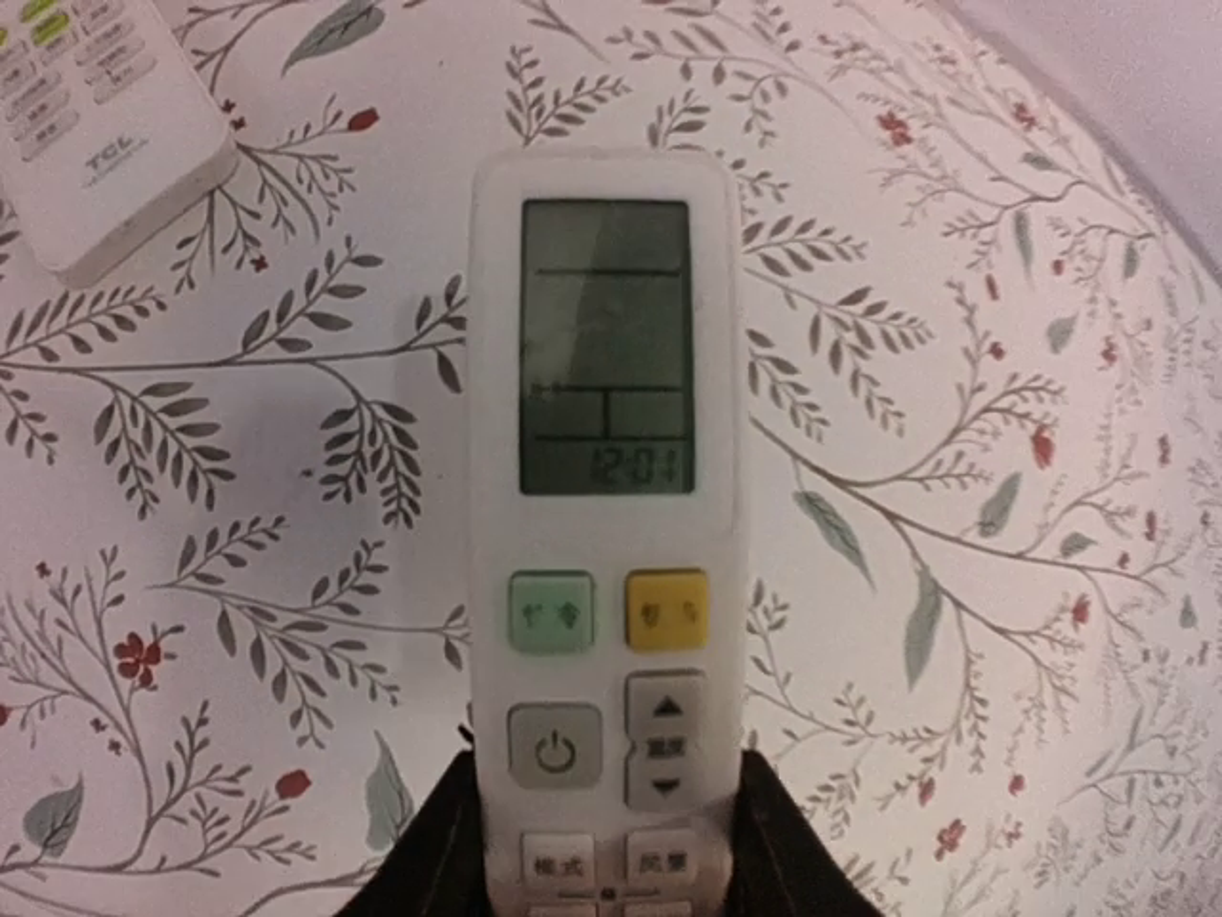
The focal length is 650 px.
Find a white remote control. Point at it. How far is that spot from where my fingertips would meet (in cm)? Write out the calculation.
Where the fingertips would meet: pixel (608, 780), depth ≈ 9.4 cm
White remote control: pixel (608, 507), depth ≈ 7.3 cm
Forward = object depth - fingertip depth = 7.3 - 9.4 = -2.1 cm
Right of the fingertips ≈ 0.0 cm
Down from the fingertips ≈ -4.5 cm
Total distance = sqrt(forward^2 + right^2 + down^2) = sqrt((-2.1)^2 + 0.0^2 + (-4.5)^2) = 5.0 cm
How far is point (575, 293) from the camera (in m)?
0.073
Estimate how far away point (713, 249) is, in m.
0.076
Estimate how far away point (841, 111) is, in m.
0.186
